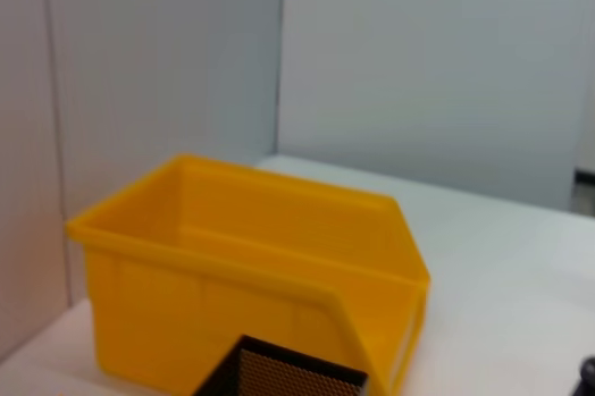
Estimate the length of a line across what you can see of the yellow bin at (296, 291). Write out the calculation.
Actual size ≈ 24.5 cm
Edge pixels: (87, 275), (428, 277)
Size in the image = √((428 − 87)² + (277 − 275)²) = 341 px
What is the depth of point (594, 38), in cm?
87.0
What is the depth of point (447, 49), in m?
0.885
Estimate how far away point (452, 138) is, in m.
0.925
